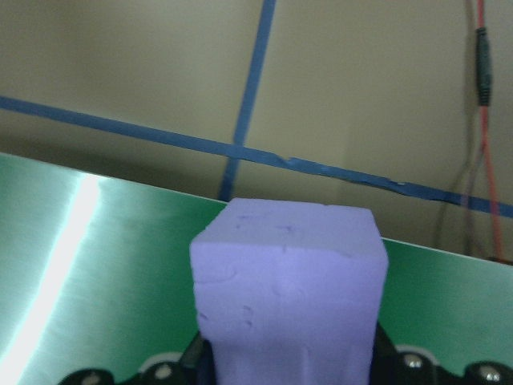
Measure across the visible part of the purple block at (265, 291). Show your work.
True span ≈ 5.7 cm
Edges: (194, 291), (382, 291)
Apparent span = 382 − 194 = 188 px
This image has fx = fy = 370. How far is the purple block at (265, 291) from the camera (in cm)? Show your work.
Distance = focal length × true span ÷ apparent span = 370 × 5.7 ÷ 188 = 11.2 cm
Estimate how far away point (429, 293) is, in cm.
22.5
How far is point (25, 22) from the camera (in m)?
0.292
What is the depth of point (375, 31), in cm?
29.4
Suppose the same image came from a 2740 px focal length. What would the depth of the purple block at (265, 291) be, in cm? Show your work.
Distance = focal length × true span ÷ apparent span = 2740 × 5.7 ÷ 188 = 83.1 cm
